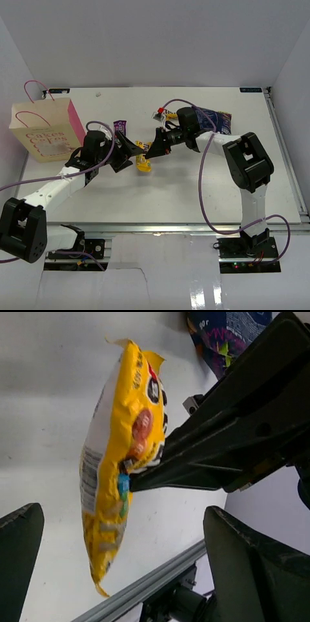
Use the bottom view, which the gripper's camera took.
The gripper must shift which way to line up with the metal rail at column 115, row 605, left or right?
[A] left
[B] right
[A] left
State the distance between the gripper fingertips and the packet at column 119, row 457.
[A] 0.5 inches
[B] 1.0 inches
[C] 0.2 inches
[B] 1.0 inches
